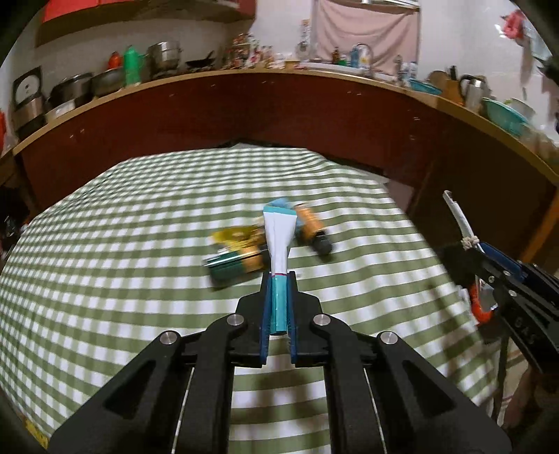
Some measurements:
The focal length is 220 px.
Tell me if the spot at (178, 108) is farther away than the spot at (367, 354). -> Yes.
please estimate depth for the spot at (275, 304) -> 10 cm.
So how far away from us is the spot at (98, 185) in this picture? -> 38 cm.
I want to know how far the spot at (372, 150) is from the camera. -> 157 cm.
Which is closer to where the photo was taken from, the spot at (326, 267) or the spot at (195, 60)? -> The spot at (326, 267).
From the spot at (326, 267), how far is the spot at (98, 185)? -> 54 cm.
